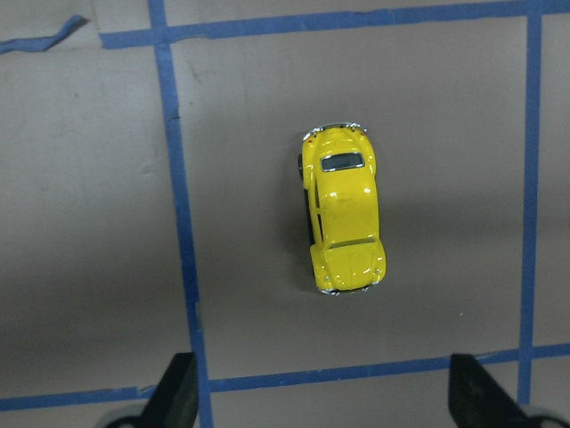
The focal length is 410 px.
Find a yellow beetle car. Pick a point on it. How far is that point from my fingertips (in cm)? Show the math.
Where the fingertips would meet: pixel (319, 363), depth ≈ 16.0 cm
Yellow beetle car: pixel (337, 160), depth ≈ 24.7 cm
Forward = object depth - fingertip depth = 24.7 - 16.0 = 8.7 cm
Right of the fingertips ≈ 1.7 cm
Down from the fingertips ≈ -9.0 cm
Distance = √(forward² + right² + down²) = √(8.7² + 1.7² + (-9.0)²) = 12.6 cm
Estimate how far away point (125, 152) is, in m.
0.27
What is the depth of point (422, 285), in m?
0.30
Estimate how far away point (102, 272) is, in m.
0.28
